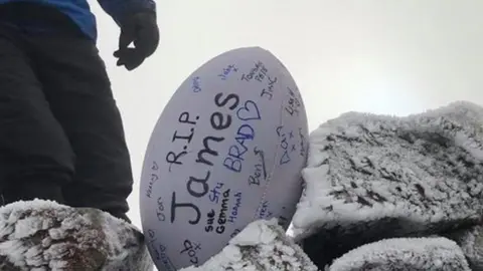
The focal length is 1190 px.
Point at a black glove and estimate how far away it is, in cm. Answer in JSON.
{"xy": [139, 37], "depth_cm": 371.2}
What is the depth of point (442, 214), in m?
2.810
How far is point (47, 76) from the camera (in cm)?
350.8
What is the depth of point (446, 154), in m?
2.934
